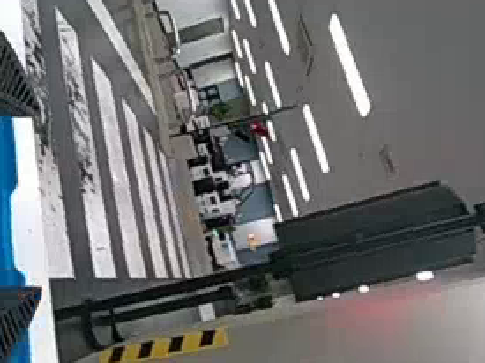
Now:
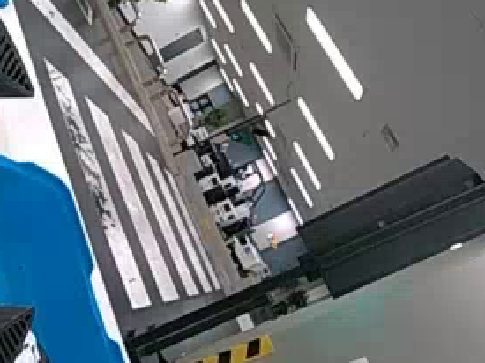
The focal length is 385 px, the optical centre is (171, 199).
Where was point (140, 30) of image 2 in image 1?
[161, 5]
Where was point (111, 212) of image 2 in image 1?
[94, 177]
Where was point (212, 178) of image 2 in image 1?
[204, 169]
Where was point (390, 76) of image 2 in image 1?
[399, 99]
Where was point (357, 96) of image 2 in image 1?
[363, 112]
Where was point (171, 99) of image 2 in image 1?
[180, 82]
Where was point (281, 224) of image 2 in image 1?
[263, 228]
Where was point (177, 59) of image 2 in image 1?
[193, 43]
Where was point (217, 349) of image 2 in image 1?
[172, 333]
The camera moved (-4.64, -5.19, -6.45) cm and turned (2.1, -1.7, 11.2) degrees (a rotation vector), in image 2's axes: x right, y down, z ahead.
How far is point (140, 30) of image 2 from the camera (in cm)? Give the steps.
Match in image 1: (161, 5)
Lens distortion: small
Without the rotation = (161, 5) rotated by (-2.1, 1.7, -11.2) degrees = (137, 27)
Disparity in x = 137 - 140 = -3 px, too small to triangulate
Depth ~ 841.8 cm
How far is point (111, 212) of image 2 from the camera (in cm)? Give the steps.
Match in image 1: (94, 177)
Lens distortion: small
Without the rotation = (94, 177) rotated by (-2.1, 1.7, -11.2) degrees = (104, 205)
Disparity in x = 104 - 111 = -7 px, too small to triangulate
Depth ~ 320.2 cm
